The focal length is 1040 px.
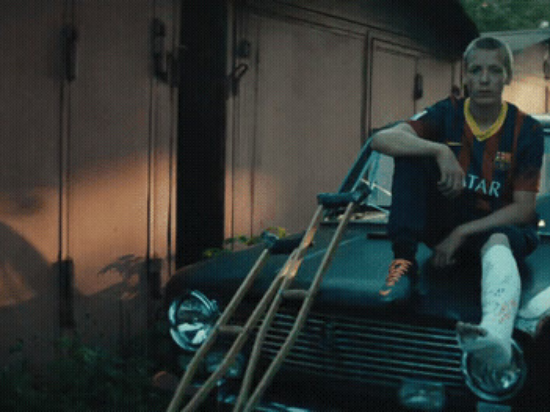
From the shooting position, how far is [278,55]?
8345mm

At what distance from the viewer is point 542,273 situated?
4.16 metres

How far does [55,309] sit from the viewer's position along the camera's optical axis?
21.0 feet

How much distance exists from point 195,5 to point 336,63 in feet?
5.31

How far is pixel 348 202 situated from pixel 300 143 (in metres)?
4.54

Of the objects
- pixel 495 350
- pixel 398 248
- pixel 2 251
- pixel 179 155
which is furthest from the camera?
pixel 179 155

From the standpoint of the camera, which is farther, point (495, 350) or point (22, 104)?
point (22, 104)

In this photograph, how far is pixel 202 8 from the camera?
26.0 ft

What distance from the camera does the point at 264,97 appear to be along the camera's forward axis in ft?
27.0

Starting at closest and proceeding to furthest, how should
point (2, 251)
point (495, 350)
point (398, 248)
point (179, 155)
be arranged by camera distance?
1. point (495, 350)
2. point (398, 248)
3. point (2, 251)
4. point (179, 155)

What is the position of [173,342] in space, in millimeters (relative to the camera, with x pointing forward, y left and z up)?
(4398, 426, -573)

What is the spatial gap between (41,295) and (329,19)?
12.8ft

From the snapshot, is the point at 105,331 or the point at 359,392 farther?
the point at 105,331

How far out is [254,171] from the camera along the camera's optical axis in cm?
818

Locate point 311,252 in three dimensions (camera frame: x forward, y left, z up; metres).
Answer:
(4.64, -0.16, -0.21)

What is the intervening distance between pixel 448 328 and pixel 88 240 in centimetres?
342

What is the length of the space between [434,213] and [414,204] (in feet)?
0.55

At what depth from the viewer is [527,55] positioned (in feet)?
44.9

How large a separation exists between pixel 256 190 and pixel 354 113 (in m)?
1.70

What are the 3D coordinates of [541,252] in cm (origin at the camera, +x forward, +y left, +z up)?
(452, -118, -21)

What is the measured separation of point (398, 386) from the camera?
383 cm

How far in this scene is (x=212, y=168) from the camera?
7.95 metres

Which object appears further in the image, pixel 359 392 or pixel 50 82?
pixel 50 82
